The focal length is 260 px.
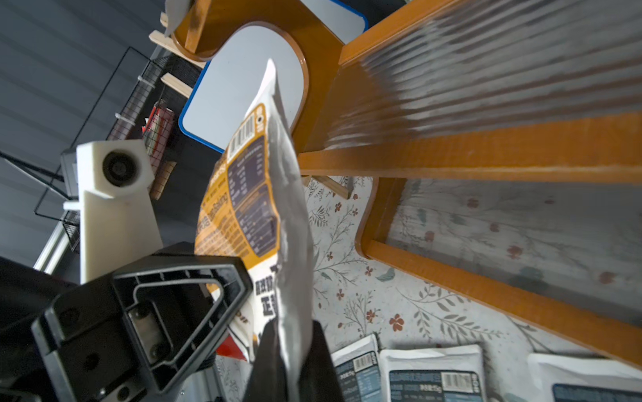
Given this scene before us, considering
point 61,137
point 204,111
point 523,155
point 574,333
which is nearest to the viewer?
point 523,155

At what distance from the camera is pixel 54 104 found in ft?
1.55

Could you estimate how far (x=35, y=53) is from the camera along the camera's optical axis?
45.0cm

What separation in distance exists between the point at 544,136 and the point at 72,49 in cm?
75.1

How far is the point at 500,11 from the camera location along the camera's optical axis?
151 mm

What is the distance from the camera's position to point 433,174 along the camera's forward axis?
0.467 feet

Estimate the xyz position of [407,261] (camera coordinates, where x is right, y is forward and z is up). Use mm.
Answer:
(89, 289, -58)

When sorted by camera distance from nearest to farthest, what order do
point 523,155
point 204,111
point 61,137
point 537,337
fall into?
1. point 523,155
2. point 537,337
3. point 204,111
4. point 61,137

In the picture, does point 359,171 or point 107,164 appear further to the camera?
point 359,171

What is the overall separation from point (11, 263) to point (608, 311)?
384 millimetres

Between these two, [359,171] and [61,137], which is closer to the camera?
[359,171]

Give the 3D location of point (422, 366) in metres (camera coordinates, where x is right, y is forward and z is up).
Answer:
(0.091, 0.260, -0.141)

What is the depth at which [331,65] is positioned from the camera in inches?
11.00

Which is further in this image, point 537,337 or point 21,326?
point 537,337

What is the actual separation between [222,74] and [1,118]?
459mm

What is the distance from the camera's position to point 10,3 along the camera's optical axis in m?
0.42

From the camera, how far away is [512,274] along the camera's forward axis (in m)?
0.24

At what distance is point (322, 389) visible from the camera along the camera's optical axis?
2.67 inches

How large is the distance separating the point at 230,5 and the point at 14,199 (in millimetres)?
597

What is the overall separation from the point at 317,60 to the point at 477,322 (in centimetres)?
27.2

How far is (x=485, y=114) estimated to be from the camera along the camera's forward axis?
0.13 m

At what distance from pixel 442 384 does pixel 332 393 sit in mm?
226

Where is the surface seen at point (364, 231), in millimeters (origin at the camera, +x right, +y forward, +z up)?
(51, 329, -34)
